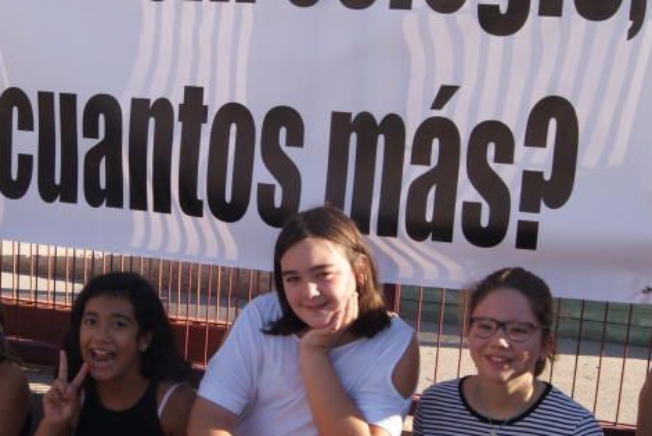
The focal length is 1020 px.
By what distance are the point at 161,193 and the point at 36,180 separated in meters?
0.45

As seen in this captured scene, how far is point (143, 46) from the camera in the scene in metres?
3.26

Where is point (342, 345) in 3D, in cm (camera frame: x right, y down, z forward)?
(4, 34, 274)

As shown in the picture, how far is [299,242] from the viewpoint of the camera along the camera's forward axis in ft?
8.76

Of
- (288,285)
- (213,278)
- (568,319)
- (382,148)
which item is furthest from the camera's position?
(568,319)

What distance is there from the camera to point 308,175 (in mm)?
3214

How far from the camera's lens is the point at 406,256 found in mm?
3217

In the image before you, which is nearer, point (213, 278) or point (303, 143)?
point (303, 143)

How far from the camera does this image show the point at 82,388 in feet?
9.35

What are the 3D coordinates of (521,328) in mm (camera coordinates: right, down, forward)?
(480, 276, 2622)

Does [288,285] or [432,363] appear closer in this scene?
[288,285]

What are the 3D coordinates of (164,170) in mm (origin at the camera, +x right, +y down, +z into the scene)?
(-526, -153, 3288)

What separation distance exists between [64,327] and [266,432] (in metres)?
1.34

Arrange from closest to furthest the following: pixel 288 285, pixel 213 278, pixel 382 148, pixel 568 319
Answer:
1. pixel 288 285
2. pixel 382 148
3. pixel 213 278
4. pixel 568 319

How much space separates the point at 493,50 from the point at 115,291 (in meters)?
1.31

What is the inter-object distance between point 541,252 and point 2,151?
5.87 ft

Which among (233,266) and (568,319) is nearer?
(233,266)

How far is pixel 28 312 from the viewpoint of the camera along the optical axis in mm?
3844

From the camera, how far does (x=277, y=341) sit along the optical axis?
9.17 ft

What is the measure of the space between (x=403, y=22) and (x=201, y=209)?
2.82 feet

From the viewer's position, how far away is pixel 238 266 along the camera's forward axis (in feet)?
10.8

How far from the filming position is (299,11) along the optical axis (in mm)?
3160

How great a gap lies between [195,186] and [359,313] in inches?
31.8
